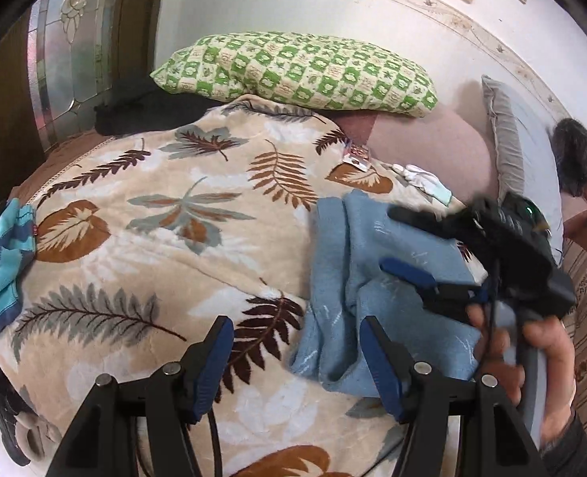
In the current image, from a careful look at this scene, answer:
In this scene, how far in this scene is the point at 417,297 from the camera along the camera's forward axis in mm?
258

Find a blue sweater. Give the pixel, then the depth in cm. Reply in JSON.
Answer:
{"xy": [379, 286], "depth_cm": 26.1}

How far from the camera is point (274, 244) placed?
0.321m

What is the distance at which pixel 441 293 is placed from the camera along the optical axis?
0.685ft

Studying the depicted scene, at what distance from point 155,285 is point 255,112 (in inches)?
18.29

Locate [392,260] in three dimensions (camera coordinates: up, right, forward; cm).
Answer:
(-2.2, 10.3, 24.0)

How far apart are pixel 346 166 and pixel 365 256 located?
0.286 metres

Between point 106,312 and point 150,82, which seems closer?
point 106,312

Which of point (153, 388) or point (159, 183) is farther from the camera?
point (159, 183)

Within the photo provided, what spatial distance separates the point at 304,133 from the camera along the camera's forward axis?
0.531 m

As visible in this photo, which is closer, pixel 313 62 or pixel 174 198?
pixel 174 198

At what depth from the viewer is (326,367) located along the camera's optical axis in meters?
0.212

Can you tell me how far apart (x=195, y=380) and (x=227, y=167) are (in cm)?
38.3

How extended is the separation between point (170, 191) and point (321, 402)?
1.118 feet

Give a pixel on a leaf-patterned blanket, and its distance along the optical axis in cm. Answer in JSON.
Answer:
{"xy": [168, 238], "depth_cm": 27.1}

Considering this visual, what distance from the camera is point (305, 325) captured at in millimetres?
242

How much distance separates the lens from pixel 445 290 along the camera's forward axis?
0.679 feet

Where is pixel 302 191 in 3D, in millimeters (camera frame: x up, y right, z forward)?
(79, 15, 411)

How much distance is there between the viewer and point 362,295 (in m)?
0.252
